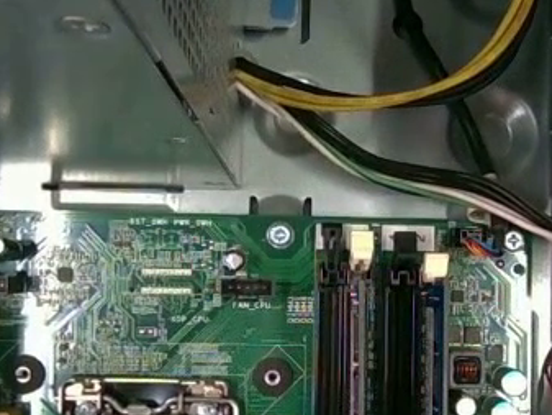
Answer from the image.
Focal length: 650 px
The nearer to the camera, of point <79, 68> and point <172, 132>, is point <79, 68>.
The distance between the lens and point <246, 405> is 19.5 cm.
The range from the camera to point <352, 307> is 19.3 cm.
The distance from the camera to point <138, 222> is 20.2 cm.
From where the picture was taken, point <180, 223> is about 20.2 cm away.
The picture puts point <72, 314> at a depth of 19.9 cm.
